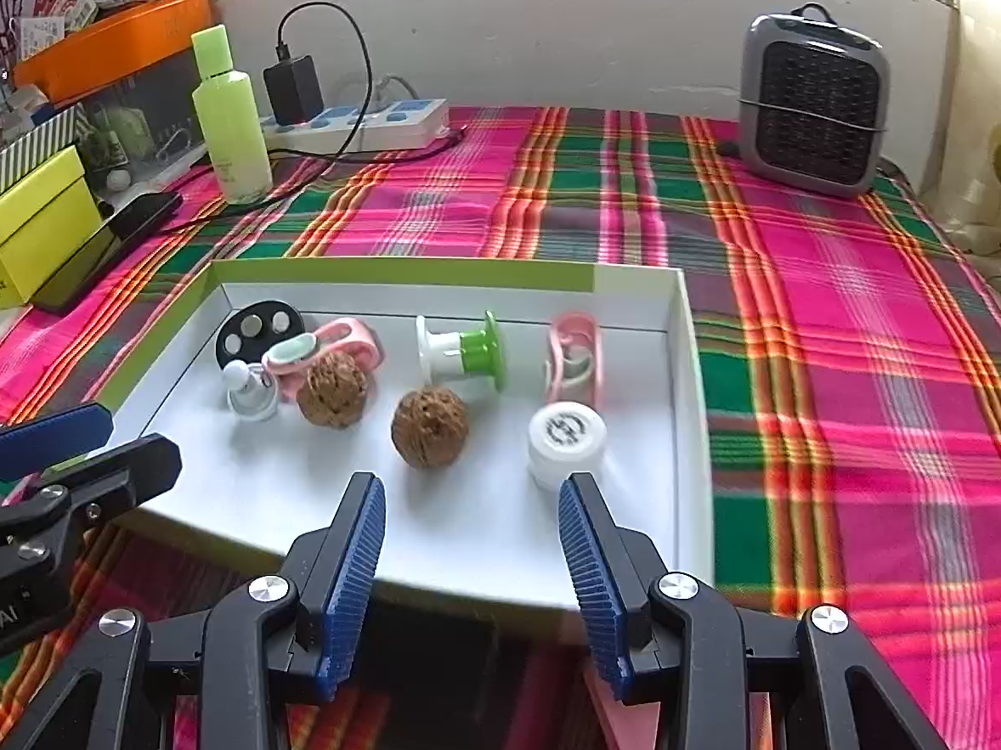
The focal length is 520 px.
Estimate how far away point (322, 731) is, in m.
0.12
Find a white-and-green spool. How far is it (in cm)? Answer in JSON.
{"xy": [463, 350], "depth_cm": 20.1}
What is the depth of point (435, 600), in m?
0.12
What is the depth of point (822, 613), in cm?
6.4
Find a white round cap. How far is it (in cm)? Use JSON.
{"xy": [567, 435], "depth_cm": 17.2}
